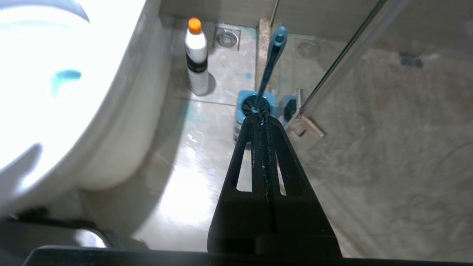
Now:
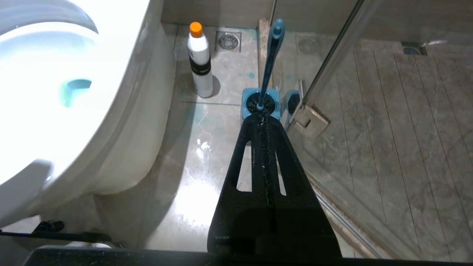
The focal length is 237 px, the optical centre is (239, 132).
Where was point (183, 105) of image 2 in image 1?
[176, 101]
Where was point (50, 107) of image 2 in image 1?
[36, 96]
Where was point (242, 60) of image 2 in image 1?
[240, 59]
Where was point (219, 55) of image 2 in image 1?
[216, 52]
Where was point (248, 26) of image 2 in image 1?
[247, 25]
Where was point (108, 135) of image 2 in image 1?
[96, 133]
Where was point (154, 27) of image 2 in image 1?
[151, 20]
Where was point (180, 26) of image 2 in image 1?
[178, 19]
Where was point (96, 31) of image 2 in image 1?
[87, 20]
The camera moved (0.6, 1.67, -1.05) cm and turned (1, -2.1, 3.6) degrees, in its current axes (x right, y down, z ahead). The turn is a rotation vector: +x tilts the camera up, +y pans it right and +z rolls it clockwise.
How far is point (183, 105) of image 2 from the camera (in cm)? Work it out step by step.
Match in image 1: (176, 101)
Lens distortion: small
Without the rotation = (176, 101) rotated by (-1, 2.1, -3.6) degrees = (184, 109)
Shift in y = 109 - 105 = 4 px, too small to triangulate
Depth: about 81.0 cm
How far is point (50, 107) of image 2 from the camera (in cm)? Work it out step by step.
Match in image 1: (36, 96)
Lens distortion: too large to triangulate
Depth: about 52.1 cm
